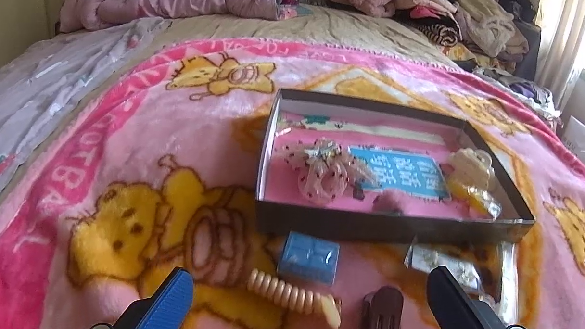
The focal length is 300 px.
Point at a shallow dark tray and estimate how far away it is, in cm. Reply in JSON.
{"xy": [385, 227], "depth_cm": 25.1}
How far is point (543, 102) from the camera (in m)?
1.145
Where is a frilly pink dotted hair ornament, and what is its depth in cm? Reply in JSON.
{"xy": [325, 169], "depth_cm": 29.0}
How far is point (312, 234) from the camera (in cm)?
25.8
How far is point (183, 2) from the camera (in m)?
1.022
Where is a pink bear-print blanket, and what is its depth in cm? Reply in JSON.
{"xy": [67, 153], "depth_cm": 30.1}
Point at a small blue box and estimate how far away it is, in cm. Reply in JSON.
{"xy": [308, 257], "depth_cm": 21.8}
